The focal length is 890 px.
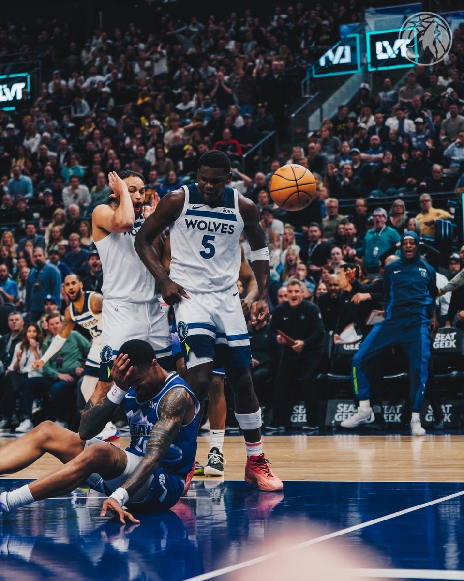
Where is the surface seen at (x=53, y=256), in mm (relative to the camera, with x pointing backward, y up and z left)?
(-14961, 576, 3008)

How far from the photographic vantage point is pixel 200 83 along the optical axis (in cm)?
1998

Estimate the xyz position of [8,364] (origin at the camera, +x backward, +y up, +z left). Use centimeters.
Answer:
(-1308, -110, 330)

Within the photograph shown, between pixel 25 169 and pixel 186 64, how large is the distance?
4.60 meters

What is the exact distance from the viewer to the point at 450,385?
35.0 ft

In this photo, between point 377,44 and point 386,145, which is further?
point 377,44

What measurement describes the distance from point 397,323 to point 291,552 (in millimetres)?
6767

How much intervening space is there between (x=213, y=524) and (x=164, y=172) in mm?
13497

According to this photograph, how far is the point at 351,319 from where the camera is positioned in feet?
37.1

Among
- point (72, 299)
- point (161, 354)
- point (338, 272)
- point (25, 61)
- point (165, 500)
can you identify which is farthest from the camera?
point (25, 61)

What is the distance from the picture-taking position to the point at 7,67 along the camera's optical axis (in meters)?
24.7

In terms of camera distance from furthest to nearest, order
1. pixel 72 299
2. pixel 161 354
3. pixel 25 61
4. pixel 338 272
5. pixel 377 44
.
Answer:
1. pixel 25 61
2. pixel 377 44
3. pixel 338 272
4. pixel 72 299
5. pixel 161 354

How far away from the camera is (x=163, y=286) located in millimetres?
5895

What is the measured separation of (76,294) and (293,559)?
22.8 ft

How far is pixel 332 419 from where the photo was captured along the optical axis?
439 inches

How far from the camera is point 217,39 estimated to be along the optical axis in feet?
72.2

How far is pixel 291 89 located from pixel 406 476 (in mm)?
13833

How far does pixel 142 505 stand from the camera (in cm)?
486

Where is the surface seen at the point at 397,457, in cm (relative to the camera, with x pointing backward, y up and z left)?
(-743, -140, -139)

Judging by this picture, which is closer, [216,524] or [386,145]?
[216,524]

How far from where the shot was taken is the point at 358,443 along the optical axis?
8.90 meters

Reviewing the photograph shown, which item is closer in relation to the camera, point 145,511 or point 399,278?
point 145,511

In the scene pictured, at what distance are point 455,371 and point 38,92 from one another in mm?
17043
